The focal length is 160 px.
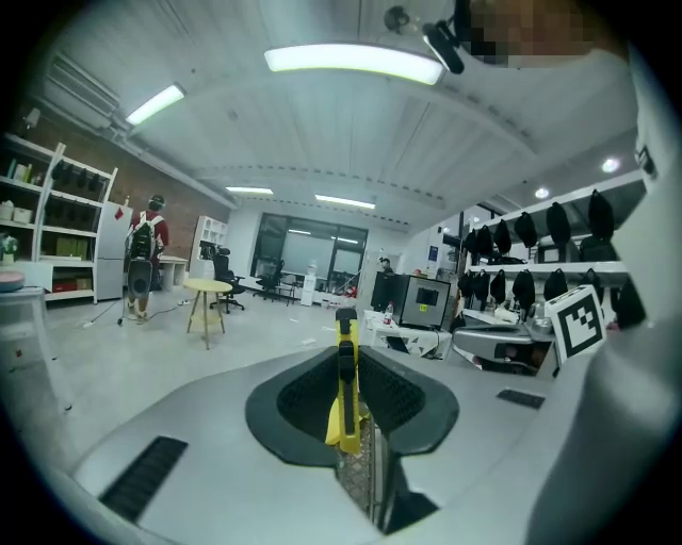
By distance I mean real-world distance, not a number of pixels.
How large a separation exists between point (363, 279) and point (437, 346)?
3.250 m

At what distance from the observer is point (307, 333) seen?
259.7cm

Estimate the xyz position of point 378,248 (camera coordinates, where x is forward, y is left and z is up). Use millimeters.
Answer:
(4760, -1023, 651)

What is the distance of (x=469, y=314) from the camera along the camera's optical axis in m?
1.264

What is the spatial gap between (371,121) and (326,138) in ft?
2.324

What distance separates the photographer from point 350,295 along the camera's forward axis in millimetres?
4626

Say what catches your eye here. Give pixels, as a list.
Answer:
- yellow utility knife (343, 389)

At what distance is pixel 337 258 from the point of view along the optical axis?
4.936 metres

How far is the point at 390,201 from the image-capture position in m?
3.503

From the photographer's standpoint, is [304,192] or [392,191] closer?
[392,191]

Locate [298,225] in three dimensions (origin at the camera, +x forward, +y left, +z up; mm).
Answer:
(4942, 1471, 1444)

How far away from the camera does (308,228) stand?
4.949m

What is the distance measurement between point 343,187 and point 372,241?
6.754ft

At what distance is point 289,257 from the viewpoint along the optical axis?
4.901m

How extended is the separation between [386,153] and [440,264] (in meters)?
4.195

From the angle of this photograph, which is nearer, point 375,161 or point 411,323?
point 411,323

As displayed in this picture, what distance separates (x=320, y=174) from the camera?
275.7 cm

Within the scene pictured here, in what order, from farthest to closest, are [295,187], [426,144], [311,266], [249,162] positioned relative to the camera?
[311,266] → [295,187] → [249,162] → [426,144]
